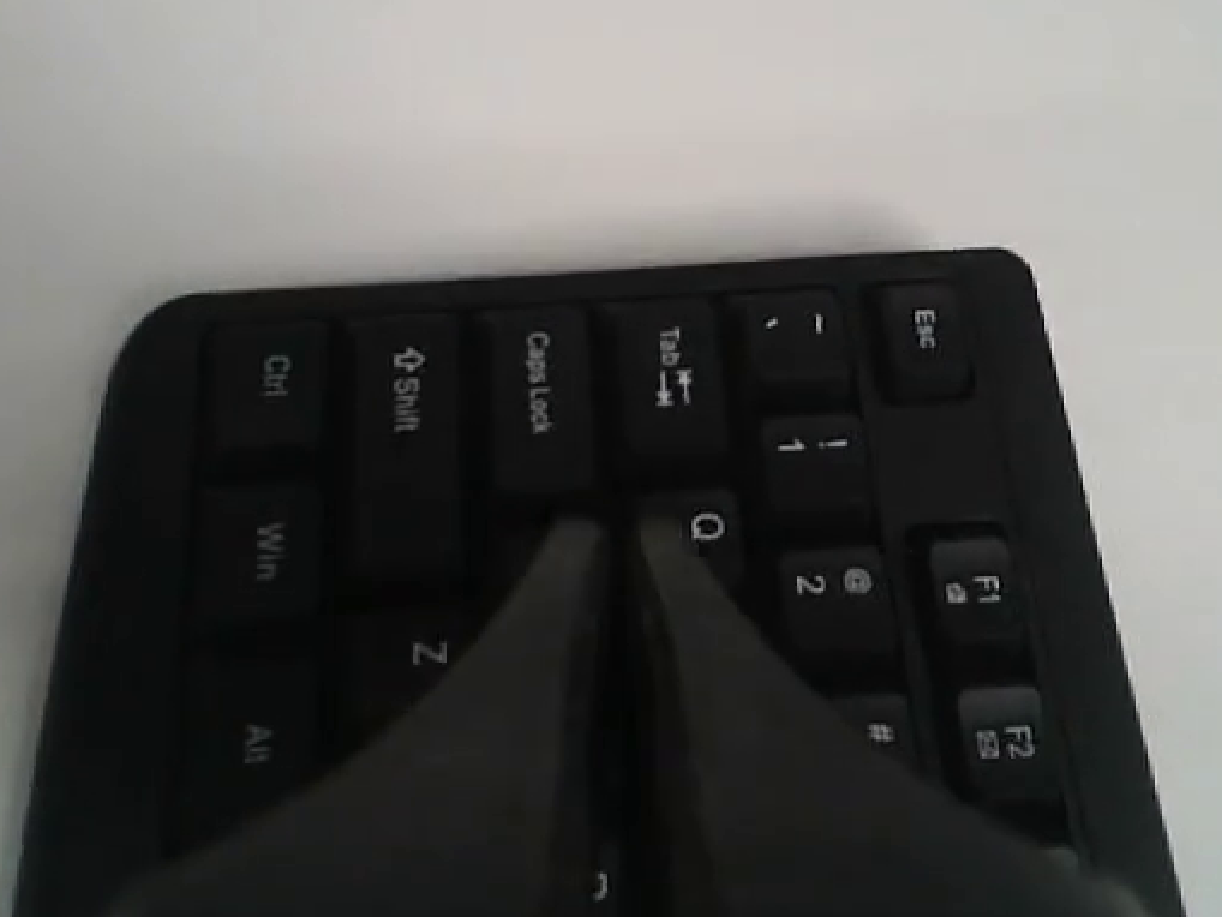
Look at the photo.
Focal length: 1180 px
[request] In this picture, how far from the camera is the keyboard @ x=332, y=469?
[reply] 17 cm
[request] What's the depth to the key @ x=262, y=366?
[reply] 17 cm
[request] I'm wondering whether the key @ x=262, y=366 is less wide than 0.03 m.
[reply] Yes
